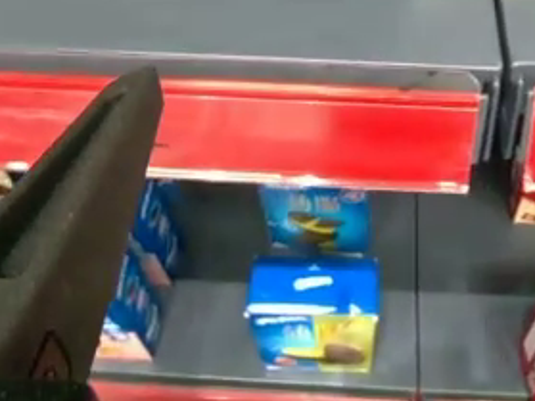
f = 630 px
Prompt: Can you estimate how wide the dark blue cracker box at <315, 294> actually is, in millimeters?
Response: 95 mm

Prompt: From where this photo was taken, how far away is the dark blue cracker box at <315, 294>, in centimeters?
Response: 45.2 cm

